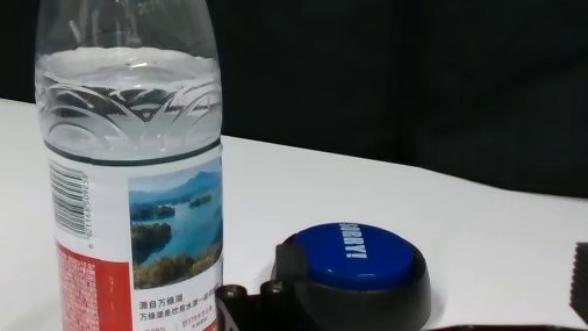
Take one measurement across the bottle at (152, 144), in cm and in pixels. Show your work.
Physical size ≈ 5.9 cm
Endpoints: (46, 146), (221, 144)
Size in pixels = √((221 − 46)² + (146 − 144)²) = 175 px
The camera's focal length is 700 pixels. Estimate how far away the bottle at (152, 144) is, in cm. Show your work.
Distance = focal length × physical size / size in pixels = 700 × 5.9 / 175 = 23.6 cm
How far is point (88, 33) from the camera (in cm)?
21.8
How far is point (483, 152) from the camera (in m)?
0.564
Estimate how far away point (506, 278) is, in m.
0.423
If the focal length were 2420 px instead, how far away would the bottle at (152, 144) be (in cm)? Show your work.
Distance = focal length × physical size / size in pixels = 2420 × 5.9 / 175 = 81.6 cm
